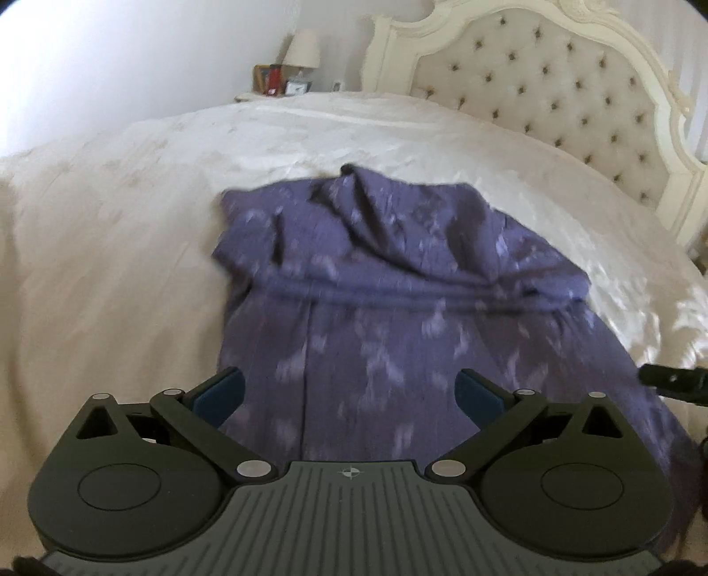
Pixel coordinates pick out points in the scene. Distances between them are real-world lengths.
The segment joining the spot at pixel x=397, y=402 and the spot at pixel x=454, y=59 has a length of 1466 mm.
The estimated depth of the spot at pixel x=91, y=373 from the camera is 159 mm.
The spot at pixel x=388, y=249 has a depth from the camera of 295 mm.
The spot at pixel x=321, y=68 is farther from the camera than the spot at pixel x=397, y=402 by 1248 mm.
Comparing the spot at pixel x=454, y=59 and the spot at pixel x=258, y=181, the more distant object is the spot at pixel x=454, y=59.
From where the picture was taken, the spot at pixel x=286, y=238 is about 268 mm away.
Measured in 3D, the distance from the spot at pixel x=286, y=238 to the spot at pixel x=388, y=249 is 91 mm.
